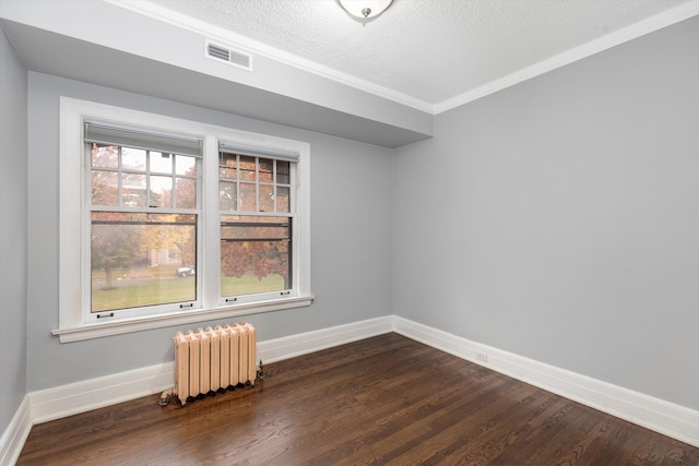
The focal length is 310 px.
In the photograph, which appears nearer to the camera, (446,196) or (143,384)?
(143,384)

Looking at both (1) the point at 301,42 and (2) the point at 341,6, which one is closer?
(2) the point at 341,6

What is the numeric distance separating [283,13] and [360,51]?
730 millimetres

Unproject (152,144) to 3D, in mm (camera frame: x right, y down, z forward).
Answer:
(-1769, -794, 2824)

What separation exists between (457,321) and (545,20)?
2899mm

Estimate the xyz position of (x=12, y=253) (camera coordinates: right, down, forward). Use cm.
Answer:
(-214, 13, 200)

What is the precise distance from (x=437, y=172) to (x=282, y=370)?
9.30ft

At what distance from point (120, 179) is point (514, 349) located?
3.96 metres

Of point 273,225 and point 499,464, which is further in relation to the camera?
point 273,225

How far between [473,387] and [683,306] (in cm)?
163

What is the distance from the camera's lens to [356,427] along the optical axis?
2.29 meters

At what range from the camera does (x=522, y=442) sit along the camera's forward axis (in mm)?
2125

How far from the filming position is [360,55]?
2.73 metres

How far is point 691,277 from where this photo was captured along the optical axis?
6.99 feet

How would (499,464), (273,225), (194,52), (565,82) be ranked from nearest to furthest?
(499,464) → (194,52) → (565,82) → (273,225)

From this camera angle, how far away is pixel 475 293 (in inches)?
135

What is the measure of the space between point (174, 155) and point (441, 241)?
3.02m

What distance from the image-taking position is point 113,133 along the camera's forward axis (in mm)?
2652

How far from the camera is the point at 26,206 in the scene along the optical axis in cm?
230

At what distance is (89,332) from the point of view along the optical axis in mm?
2510

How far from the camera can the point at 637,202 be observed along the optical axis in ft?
7.72

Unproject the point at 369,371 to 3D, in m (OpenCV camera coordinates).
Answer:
(0.20, 1.40, 3.18)

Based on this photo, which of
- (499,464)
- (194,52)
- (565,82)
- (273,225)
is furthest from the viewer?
(273,225)
